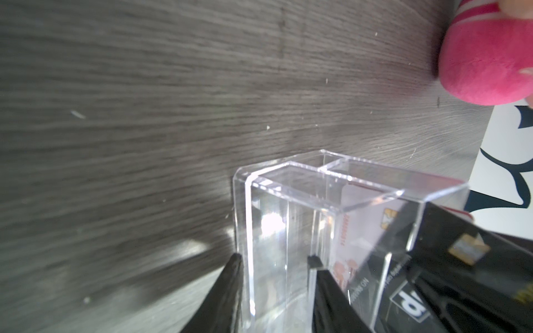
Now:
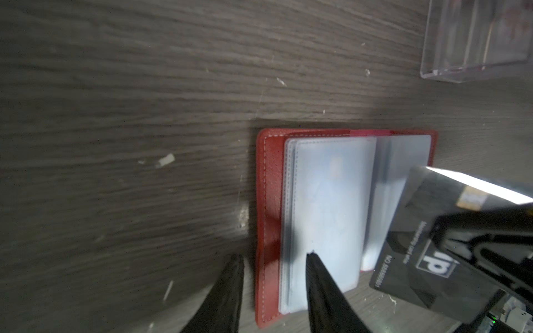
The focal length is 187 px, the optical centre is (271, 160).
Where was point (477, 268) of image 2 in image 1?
moved
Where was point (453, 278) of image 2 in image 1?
moved
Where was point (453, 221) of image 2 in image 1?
moved
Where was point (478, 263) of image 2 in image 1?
moved
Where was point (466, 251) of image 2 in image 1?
moved
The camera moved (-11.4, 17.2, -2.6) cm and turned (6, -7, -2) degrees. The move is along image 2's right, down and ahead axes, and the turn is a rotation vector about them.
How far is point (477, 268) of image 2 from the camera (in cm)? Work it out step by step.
Match in image 1: it moved, so can't triangulate
Depth by eye ≈ 8.9 cm
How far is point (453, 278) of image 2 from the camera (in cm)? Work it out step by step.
Match in image 1: it moved, so can't triangulate
Depth by eye ≈ 9.9 cm
